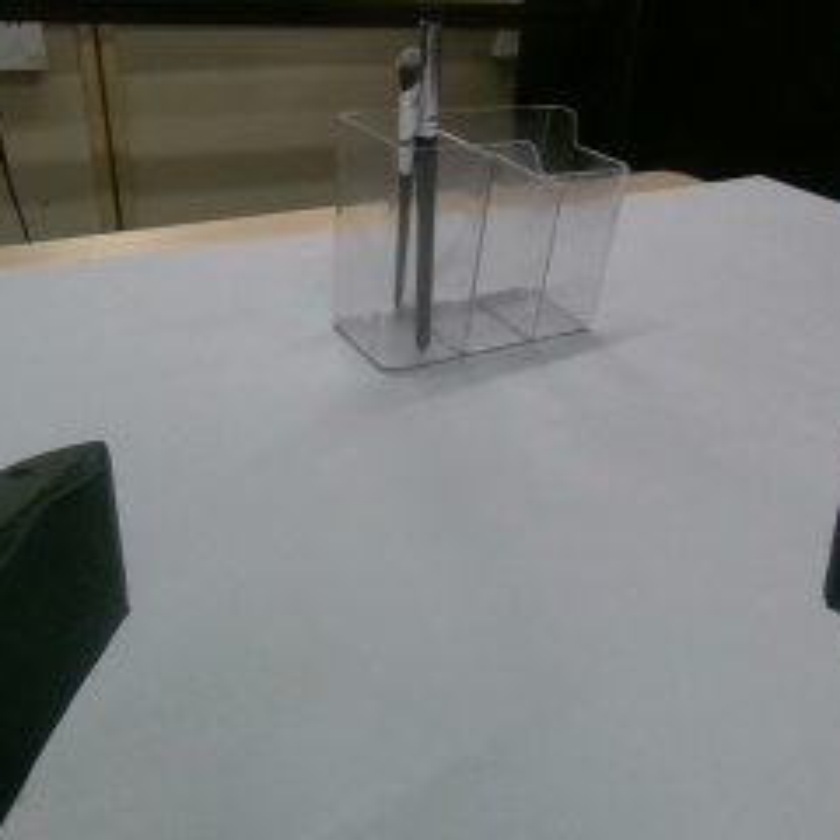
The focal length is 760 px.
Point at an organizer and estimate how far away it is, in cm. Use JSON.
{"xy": [530, 190], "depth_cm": 32.8}
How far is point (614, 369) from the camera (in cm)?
36.8
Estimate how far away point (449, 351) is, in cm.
35.4
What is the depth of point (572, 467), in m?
0.296
